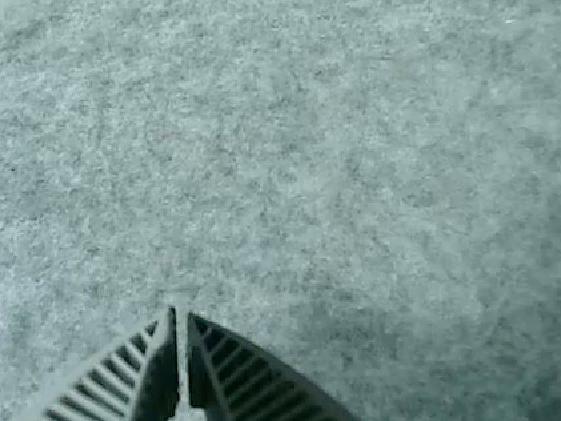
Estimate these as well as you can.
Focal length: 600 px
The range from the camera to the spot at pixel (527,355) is 15.9 centimetres.
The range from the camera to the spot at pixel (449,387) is 15.9 centimetres.
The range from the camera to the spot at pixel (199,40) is 22.8 centimetres.
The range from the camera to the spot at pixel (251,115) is 20.8 centimetres.
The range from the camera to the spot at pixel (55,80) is 23.2 centimetres.
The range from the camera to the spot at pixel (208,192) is 19.9 centimetres.
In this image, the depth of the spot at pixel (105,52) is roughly 23.4 centimetres.
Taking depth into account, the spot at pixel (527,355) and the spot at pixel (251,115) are 11.3 centimetres apart.
